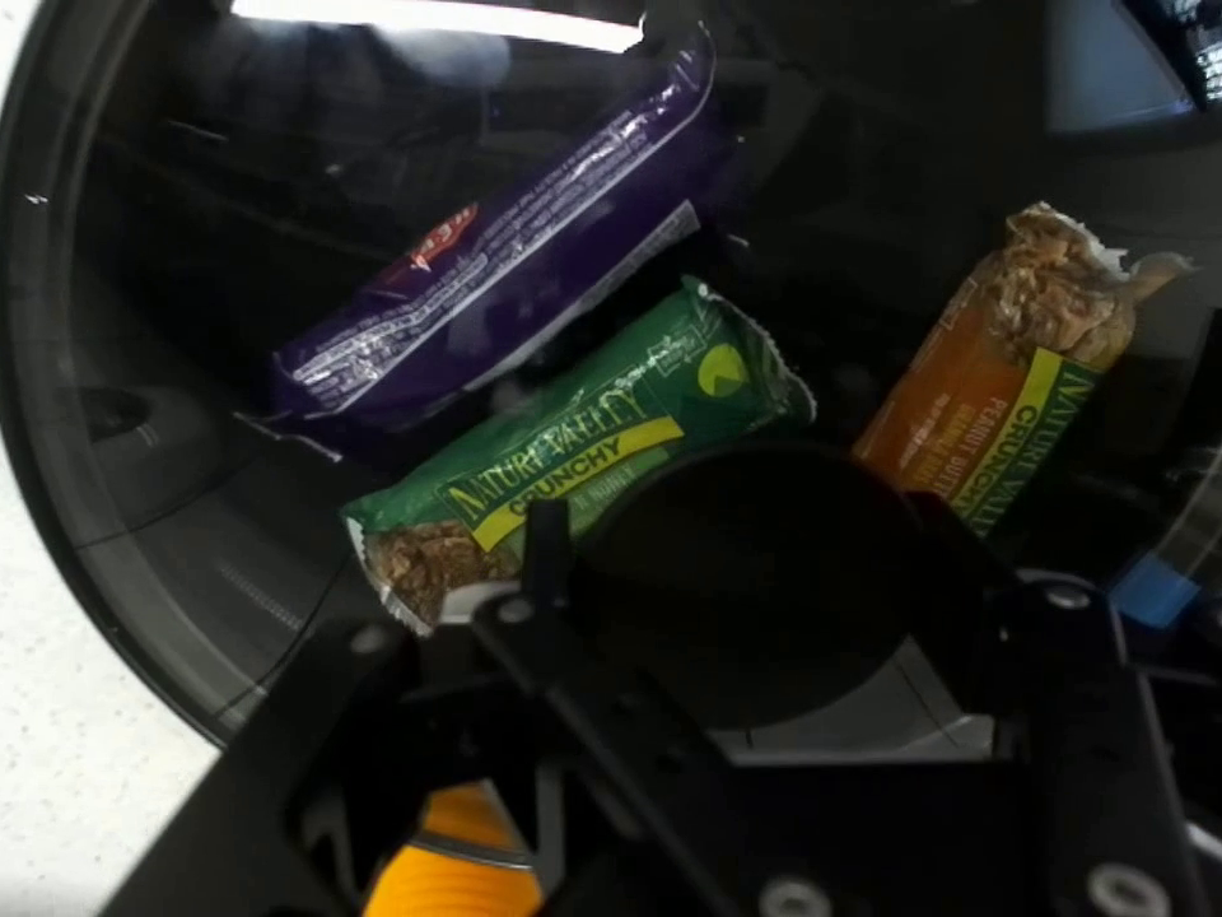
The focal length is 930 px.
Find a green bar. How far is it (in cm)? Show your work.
Location: (592, 432)
Edges: (359, 559), (770, 337)
Apparent size = sqrt((770 - 359)^2 + (559 - 337)^2) = 467 px
Physical size: about 12.7 cm
Depth = focal length * physical size / apparent size = 930 * 12.7 / 467 = 25.3 cm
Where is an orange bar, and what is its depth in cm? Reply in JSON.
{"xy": [988, 394], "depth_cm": 24.1}
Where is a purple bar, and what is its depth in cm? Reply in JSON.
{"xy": [493, 266], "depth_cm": 21.8}
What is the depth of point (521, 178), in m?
0.217
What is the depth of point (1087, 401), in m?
0.258
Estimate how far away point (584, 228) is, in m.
0.212
